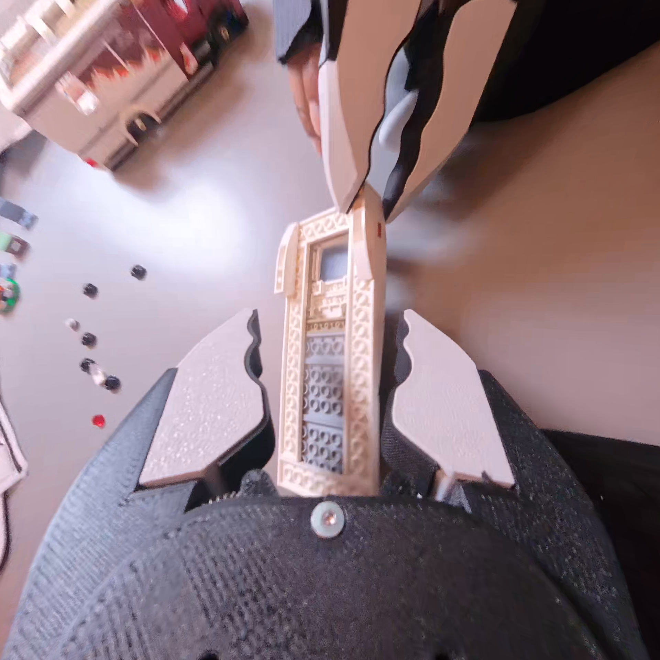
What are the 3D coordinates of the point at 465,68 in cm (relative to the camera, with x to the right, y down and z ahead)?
(5.7, -11.0, 11.6)

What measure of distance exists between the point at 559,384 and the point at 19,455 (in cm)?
38.1

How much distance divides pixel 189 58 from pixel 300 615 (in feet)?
1.109

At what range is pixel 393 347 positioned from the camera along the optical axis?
16.6 centimetres

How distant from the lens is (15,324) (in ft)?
0.818

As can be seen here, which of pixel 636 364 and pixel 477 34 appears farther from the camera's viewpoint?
pixel 636 364

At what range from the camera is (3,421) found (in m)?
0.228

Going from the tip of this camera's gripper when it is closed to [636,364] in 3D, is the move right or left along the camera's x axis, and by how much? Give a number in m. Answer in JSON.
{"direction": "right", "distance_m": 0.151}

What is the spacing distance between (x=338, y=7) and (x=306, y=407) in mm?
165

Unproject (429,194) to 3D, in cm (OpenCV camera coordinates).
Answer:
(6.3, -8.6, 17.6)

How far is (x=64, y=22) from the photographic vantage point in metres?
0.200

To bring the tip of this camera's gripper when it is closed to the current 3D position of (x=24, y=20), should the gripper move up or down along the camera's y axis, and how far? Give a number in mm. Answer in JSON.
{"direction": "up", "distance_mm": 214}

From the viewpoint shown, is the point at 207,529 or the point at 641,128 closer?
the point at 207,529

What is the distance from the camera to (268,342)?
18.7 centimetres

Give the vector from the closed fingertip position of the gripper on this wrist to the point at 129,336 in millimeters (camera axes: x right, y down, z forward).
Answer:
(-156, 14, 72)

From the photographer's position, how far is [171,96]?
23.6 centimetres

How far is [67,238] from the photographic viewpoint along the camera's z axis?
9.94 inches

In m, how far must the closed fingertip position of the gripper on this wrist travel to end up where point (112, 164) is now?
0.260

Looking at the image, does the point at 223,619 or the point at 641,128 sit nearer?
the point at 223,619

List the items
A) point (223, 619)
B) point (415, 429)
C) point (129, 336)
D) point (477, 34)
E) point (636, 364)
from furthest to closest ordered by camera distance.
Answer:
point (129, 336), point (636, 364), point (477, 34), point (415, 429), point (223, 619)

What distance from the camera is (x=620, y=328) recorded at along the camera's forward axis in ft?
0.458

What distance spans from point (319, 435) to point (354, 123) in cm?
14.5

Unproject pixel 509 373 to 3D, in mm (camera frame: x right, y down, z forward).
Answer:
(96, 23, 149)

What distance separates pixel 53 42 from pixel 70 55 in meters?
0.033

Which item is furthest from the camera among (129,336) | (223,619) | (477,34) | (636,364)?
(129,336)

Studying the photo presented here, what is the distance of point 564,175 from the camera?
158mm

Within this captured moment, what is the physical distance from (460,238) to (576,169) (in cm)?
7.1
